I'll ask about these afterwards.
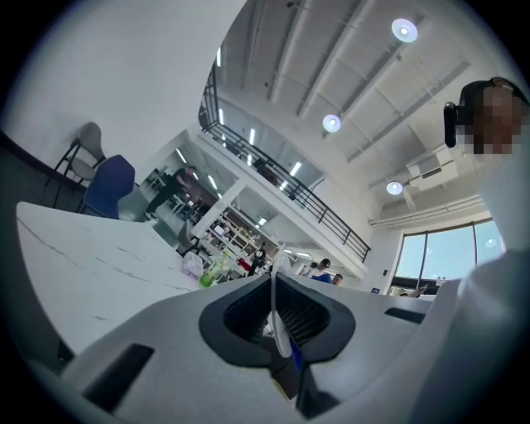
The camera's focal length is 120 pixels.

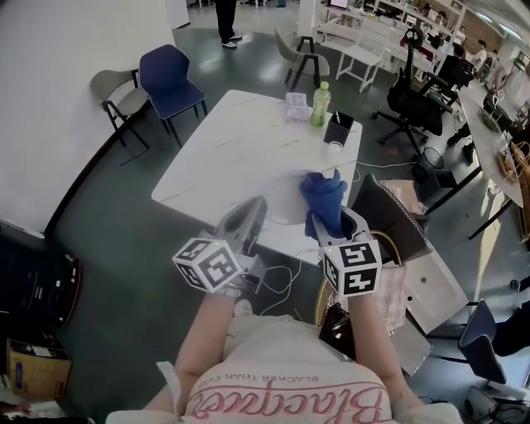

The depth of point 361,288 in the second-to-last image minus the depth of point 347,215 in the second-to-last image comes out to -1.20 m.
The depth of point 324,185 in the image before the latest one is 4.65 m.
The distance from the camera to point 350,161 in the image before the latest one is 4.48 m.
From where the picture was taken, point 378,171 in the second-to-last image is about 3.93 m away.
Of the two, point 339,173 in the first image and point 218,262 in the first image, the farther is point 339,173 in the first image.
